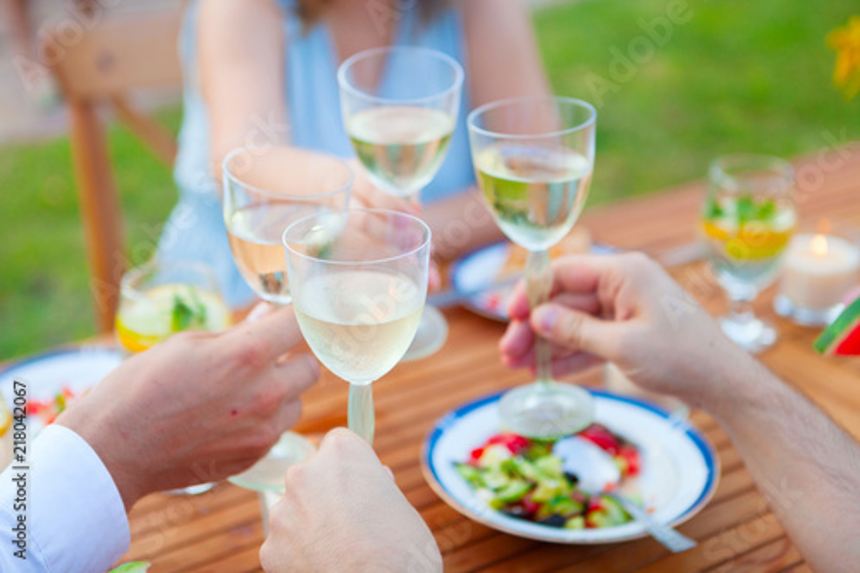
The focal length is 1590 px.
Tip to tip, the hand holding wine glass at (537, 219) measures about 20.6 centimeters.
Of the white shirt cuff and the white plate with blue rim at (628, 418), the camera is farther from the white plate with blue rim.
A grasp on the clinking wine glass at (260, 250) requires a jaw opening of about 6.7 centimeters.
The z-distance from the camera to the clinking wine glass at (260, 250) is 91.8 centimeters.
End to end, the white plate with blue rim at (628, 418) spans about 18.0 centimeters.
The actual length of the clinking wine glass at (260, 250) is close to 21.3 centimeters.
